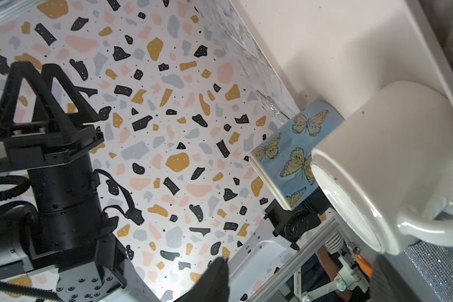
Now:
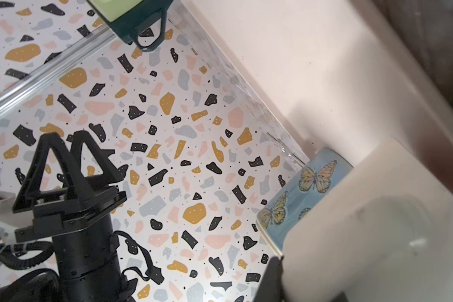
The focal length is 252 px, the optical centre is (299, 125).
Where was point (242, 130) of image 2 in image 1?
[230, 86]
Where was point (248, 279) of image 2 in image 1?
[226, 228]
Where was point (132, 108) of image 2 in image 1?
[117, 49]
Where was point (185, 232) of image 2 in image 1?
[167, 179]
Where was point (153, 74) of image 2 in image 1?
[141, 15]
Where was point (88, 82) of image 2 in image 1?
[70, 15]
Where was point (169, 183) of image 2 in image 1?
[153, 130]
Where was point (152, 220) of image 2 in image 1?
[134, 164]
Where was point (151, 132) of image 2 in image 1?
[136, 76]
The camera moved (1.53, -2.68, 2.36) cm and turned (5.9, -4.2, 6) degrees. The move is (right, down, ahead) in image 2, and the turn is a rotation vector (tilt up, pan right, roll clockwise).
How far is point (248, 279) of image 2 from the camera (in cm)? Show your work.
Match in image 1: (226, 228)
Lens distortion: small, but non-square pixels can throw off triangulation
Depth by eye ≈ 77.0 cm
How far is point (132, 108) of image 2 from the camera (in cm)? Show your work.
Match in image 1: (117, 49)
Lens distortion: small, but non-square pixels can throw off triangulation
Depth by eye ≈ 74.9 cm
